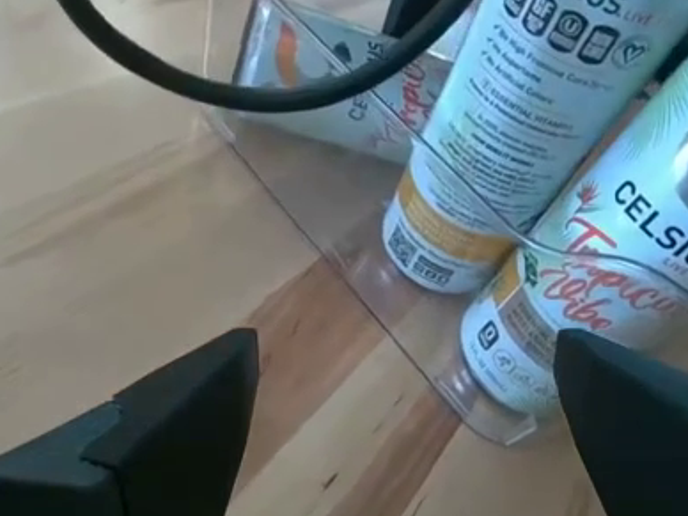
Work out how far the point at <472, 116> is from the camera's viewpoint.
Seen from the camera, the point at <472, 116> lies at a depth of 18.0 centimeters.
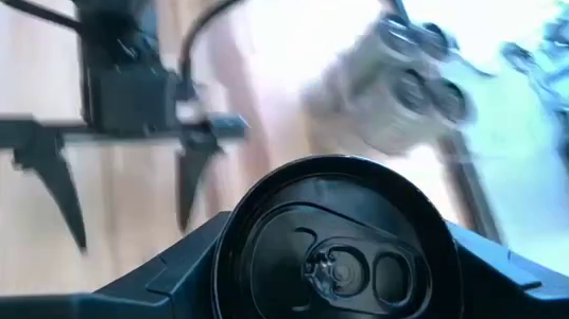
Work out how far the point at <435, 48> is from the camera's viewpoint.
Seen from the camera, the point at <435, 48> lies at a depth of 39.6 centimeters.
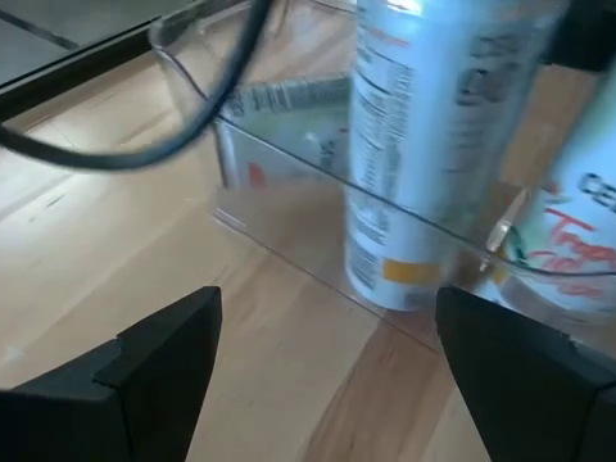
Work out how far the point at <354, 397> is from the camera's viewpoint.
Seen from the camera, the point at <354, 397> lies at a depth of 18.8 centimeters.
